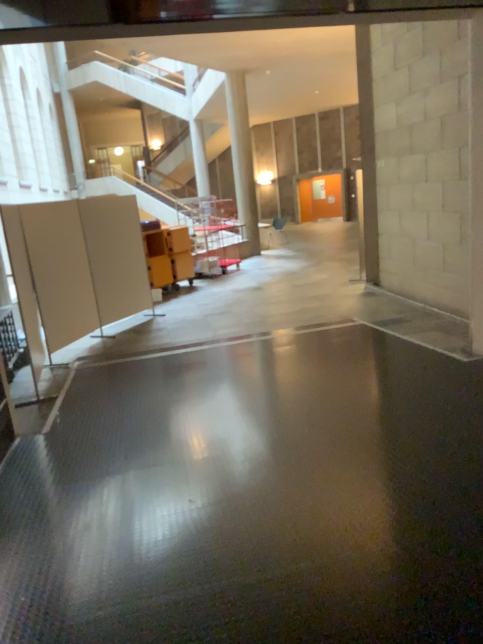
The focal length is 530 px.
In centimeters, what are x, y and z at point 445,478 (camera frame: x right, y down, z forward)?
(103, 80, 269)

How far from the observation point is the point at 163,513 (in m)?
2.70

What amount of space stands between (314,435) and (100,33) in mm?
3107

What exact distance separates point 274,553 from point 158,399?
2.39 meters

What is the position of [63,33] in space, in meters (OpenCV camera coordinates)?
(-1.24, -1.98, 3.64)

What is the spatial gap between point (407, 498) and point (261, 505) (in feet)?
2.34

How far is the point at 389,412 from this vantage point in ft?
11.8

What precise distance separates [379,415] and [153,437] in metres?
1.58

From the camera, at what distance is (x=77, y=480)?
125 inches

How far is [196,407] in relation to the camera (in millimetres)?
4188

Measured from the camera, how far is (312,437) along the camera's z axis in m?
3.38

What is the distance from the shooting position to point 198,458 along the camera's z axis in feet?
10.8

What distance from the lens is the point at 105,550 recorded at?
8.00 feet

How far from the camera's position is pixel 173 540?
2.44 meters

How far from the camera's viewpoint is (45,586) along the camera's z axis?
223 cm

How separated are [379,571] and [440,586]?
23 cm

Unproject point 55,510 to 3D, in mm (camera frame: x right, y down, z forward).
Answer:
(-1012, 1030, 2850)

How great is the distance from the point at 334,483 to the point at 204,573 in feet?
2.99
